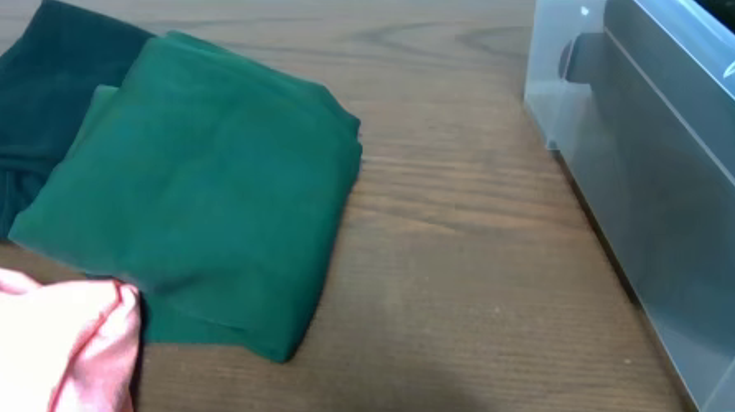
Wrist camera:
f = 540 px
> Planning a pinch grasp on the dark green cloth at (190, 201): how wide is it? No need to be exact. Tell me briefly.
Looks like 5 inches.
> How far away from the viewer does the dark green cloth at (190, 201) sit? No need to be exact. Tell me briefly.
Close to 9 inches.
